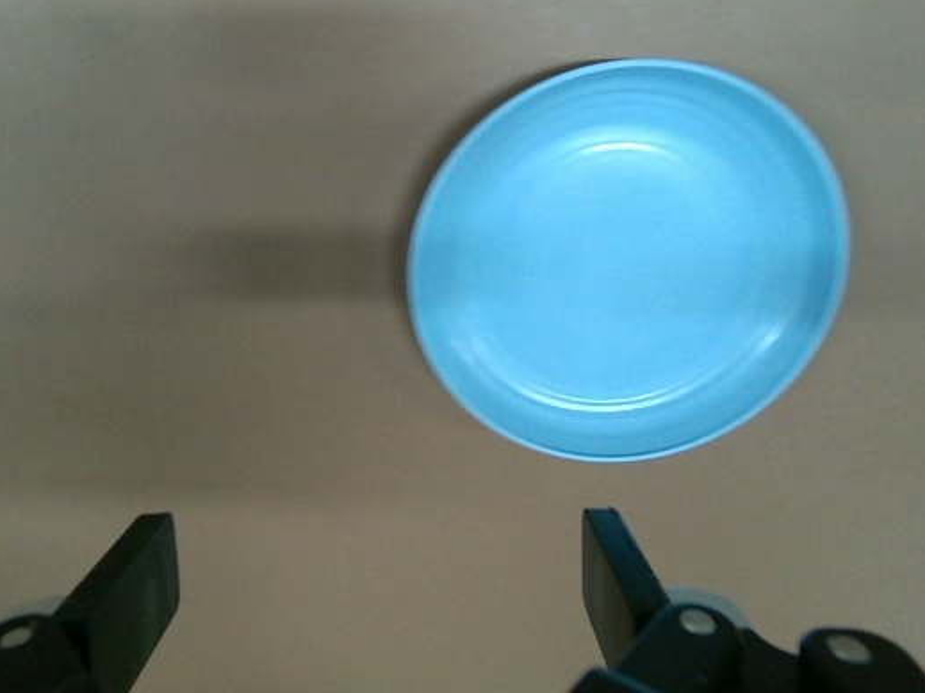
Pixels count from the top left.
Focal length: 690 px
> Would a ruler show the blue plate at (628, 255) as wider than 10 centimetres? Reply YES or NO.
YES
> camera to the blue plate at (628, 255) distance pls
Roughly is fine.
~13 inches
